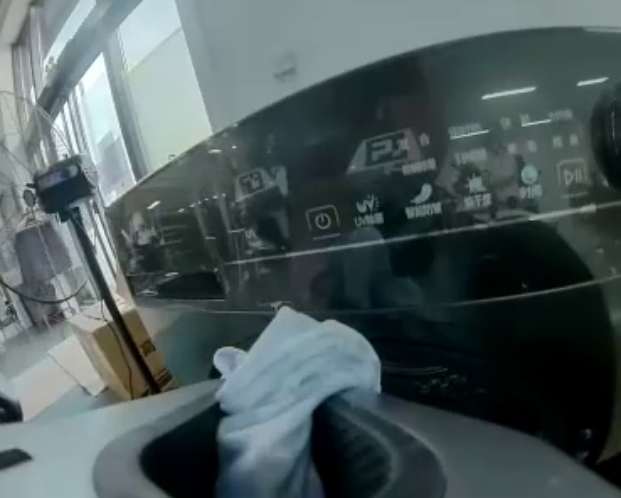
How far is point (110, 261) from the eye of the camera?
195.8cm

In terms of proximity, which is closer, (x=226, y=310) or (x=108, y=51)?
(x=226, y=310)

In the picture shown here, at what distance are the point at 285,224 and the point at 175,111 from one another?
160.2 centimetres

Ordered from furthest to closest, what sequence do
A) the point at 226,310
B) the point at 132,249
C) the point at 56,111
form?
the point at 56,111 → the point at 132,249 → the point at 226,310

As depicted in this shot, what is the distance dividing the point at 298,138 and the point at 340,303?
0.342ft

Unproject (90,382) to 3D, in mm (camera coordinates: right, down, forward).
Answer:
(-1343, 850, 1103)

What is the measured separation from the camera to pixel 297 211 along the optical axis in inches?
6.07

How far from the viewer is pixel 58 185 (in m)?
0.52

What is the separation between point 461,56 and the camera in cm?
10.3

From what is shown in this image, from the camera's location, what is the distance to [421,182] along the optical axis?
4.97 inches

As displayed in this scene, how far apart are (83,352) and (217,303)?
2328 mm

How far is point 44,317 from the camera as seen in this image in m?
2.31

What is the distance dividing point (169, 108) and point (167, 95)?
89mm

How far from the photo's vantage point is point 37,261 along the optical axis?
6.070 feet

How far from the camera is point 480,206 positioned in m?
0.12

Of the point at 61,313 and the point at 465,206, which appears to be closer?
the point at 465,206

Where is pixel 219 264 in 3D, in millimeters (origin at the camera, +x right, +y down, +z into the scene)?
(-72, 13, 192)

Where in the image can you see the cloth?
(283,394)
